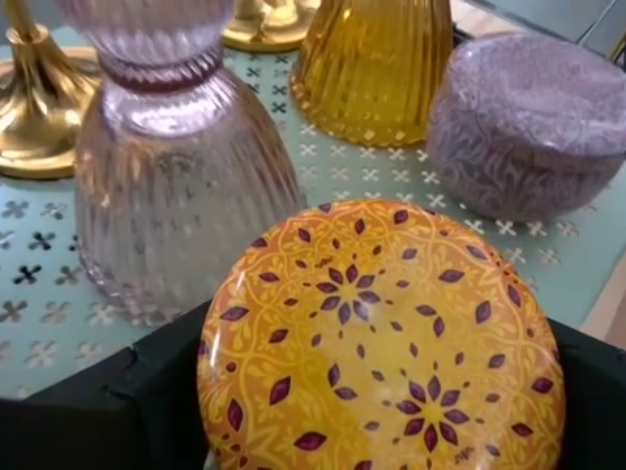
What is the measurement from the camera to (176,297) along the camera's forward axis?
0.11 meters

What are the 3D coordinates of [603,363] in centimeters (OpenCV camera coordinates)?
(4.8, 2.1, 6.7)

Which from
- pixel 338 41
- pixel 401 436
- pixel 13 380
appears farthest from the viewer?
pixel 338 41

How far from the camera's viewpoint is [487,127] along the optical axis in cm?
12.0

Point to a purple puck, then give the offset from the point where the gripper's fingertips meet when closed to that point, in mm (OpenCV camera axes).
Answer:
(541, 124), offset (51, -51, 7)

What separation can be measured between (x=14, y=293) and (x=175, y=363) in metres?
0.08

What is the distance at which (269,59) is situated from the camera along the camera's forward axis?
0.20 metres

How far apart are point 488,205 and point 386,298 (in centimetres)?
8.5

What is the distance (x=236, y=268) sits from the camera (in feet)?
0.25

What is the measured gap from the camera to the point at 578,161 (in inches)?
4.54

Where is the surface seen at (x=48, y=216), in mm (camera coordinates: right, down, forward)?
(-83, -6, 133)

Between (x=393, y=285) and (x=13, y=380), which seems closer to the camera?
(x=393, y=285)

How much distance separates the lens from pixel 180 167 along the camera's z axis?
3.63 inches

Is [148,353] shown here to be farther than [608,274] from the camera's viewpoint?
No

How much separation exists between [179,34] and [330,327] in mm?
56

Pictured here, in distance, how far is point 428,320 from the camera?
66mm

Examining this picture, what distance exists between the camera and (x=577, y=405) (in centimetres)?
7.0

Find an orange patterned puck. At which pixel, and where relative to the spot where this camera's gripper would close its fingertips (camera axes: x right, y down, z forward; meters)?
(382, 346), offset (-0.002, -0.003, -0.046)

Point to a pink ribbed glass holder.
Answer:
(168, 183)
